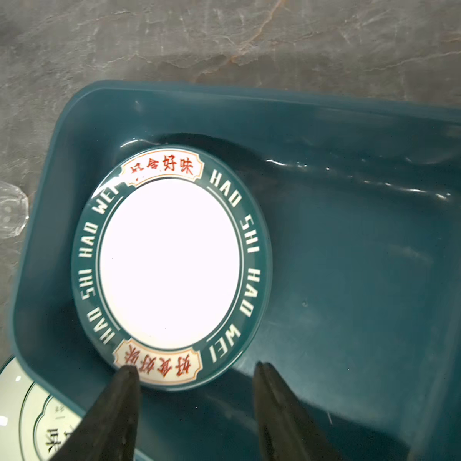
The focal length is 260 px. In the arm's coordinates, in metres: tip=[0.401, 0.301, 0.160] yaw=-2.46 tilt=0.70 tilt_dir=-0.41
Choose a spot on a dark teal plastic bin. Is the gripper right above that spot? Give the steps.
Dark teal plastic bin: at (393, 279)
Spot straight below the gripper: (243, 319)
Gap right in the image ≈ 0.107 m
Gap up in the image ≈ 0.029 m
Image right, in the arm's axes = (cos(yaw), sin(yaw)) = (cos(-2.46), sin(-2.46)) = (-0.777, -0.630)
Image up, in the arm's axes = (-sin(yaw), cos(yaw)) = (0.630, -0.777)
Move = gap right × image right + gap up × image up = 0.107 × (-0.777, -0.630) + 0.029 × (0.630, -0.777) = (-0.065, -0.090) m
Target = tip + move = (0.401, 0.301) + (-0.065, -0.090) = (0.336, 0.211) m
Distance to move = √((-0.065)² + (-0.090)²) = 0.111 m
Lined up (within 0.02 m)? 0.111 ≥ 0.02, so no
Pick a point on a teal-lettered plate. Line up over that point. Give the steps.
Teal-lettered plate: at (169, 256)
Spot straight below the gripper: (243, 319)
Gap right in the image ≈ -0.066 m
Gap up in the image ≈ 0.047 m
Image right, in the arm's axes = (cos(yaw), sin(yaw)) = (cos(-2.46), sin(-2.46)) = (-0.777, -0.630)
Image up, in the arm's axes = (-sin(yaw), cos(yaw)) = (0.630, -0.777)
Move = gap right × image right + gap up × image up = -0.066 × (-0.777, -0.630) + 0.047 × (0.630, -0.777) = (0.081, 0.005) m
Target = tip + move = (0.401, 0.301) + (0.081, 0.005) = (0.482, 0.306) m
Distance to move = √(0.081² + 0.005²) = 0.081 m
Already lined up (within 0.02 m)? 0.081 ≥ 0.02, so no
